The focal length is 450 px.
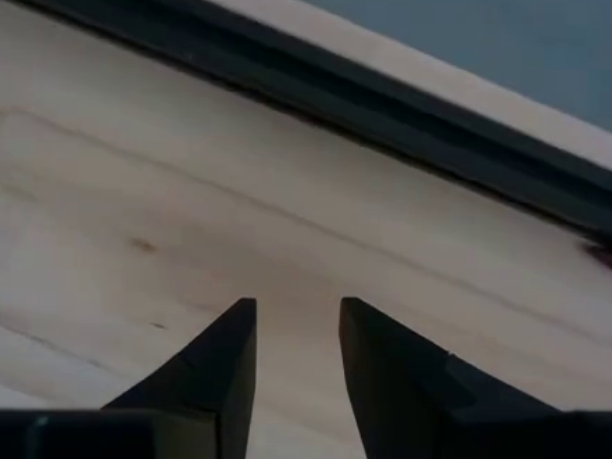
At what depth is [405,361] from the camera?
73 millimetres

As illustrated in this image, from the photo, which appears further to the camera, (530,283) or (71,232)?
(530,283)

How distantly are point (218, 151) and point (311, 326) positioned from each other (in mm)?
74

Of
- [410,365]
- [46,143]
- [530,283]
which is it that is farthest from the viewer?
[530,283]

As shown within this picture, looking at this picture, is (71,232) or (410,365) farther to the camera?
(71,232)

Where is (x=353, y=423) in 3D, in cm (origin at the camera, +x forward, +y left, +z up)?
(17.1, -1.7, -7.3)

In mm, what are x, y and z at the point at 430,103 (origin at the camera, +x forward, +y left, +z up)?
(157, -42, 42)

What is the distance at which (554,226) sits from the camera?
18.3 cm

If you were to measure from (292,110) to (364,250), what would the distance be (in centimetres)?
5.9

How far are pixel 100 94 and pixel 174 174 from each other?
0.040 m

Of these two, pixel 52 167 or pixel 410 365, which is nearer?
pixel 410 365

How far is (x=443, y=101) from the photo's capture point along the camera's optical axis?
0.517ft

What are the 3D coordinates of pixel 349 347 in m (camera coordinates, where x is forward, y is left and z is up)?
(0.096, -0.009, -0.025)

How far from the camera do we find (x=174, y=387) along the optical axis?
0.060 m

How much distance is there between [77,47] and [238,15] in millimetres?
63

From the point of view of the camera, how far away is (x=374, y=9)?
174 millimetres

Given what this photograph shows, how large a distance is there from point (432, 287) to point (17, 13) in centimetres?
18.6

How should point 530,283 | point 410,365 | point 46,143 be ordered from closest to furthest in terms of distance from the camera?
point 410,365
point 46,143
point 530,283

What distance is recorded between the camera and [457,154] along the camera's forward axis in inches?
6.42

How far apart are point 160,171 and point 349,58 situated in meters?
0.077

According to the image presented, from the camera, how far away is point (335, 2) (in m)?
0.173

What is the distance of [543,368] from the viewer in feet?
0.596

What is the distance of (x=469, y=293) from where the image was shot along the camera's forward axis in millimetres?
178
